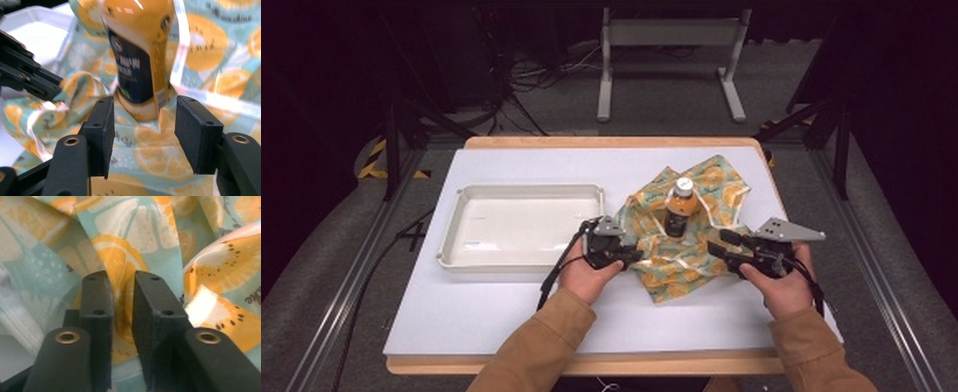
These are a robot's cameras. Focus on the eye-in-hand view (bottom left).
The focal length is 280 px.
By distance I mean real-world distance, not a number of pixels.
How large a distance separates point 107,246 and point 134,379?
0.048m

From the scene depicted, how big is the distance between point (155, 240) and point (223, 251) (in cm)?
2.8

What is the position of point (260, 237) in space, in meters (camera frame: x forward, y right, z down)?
(0.112, 0.049, -0.021)

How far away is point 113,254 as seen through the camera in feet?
0.335

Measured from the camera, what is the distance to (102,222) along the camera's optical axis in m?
0.102

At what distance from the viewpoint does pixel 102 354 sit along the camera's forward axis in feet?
0.259

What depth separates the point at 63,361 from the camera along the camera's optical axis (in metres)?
0.063

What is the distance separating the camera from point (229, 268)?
0.375ft

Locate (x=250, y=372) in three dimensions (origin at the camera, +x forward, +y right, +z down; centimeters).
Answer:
(6.3, 2.6, 1.7)

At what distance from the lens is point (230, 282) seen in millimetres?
114

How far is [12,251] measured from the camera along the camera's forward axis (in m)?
0.103

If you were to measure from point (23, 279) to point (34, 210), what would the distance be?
0.029 m

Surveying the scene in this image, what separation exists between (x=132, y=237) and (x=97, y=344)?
1.77 inches

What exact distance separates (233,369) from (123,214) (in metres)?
0.066

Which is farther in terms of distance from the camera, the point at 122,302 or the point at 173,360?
the point at 122,302

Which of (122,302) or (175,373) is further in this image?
(122,302)

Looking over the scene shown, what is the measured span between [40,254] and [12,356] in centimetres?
4.4

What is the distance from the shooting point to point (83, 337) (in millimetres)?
72

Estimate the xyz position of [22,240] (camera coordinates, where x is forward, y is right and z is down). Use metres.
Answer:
(0.106, -0.043, -0.021)

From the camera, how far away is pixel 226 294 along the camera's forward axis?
0.113 m
